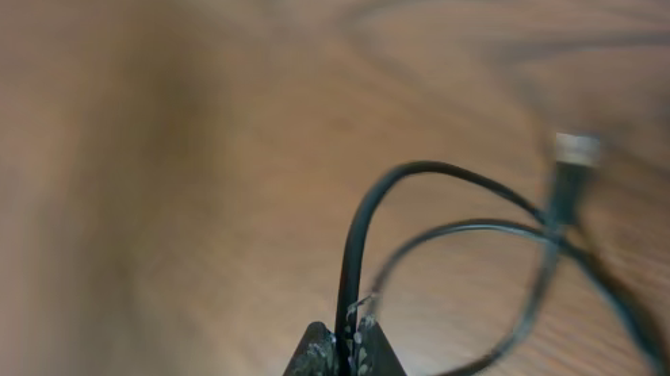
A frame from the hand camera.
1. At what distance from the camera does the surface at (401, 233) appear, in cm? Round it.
26 centimeters.
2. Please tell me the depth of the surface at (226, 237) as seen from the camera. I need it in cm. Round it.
32 centimeters.
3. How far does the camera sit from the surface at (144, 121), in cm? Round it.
38 centimeters.
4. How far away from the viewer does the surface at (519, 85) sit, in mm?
255 millimeters.
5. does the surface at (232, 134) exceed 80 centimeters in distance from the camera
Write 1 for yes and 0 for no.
0
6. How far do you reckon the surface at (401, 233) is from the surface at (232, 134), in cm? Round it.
15 centimeters.
